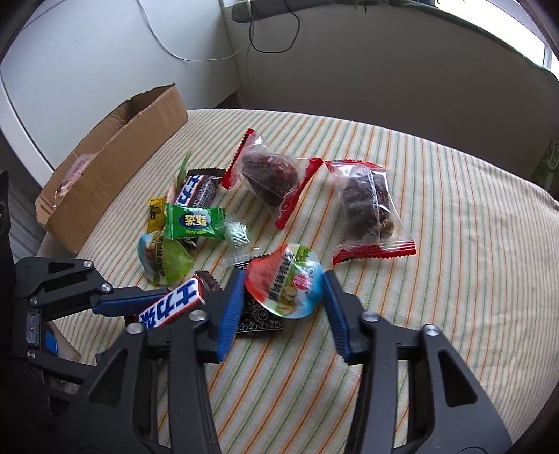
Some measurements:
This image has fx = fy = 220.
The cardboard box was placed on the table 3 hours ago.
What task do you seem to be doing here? Picking up small wrapped items
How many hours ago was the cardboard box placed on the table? It was placed there 3 hours ago.
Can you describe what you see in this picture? Black gripper fingers reach towards a pile of small, colourful wrapped items on a striped surface, with a brown cardboard box at the upper left.
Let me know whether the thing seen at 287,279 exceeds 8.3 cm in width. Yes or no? No
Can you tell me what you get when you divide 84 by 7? 84 divided by 7 is 12.
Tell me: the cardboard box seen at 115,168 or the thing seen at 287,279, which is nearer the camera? From the camera's viewpoint, the closer of the cardboard box seen at 115,168 and the thing seen at 287,279 is the thing seen at 287,279.
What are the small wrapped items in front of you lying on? They are lying on a striped, light-coloured surface.
